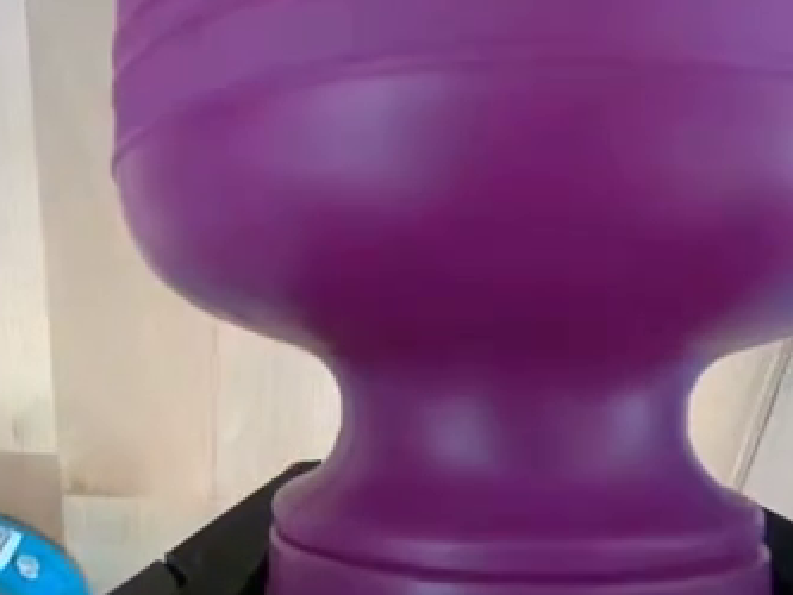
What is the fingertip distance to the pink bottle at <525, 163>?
My estimate: 2.5 in.
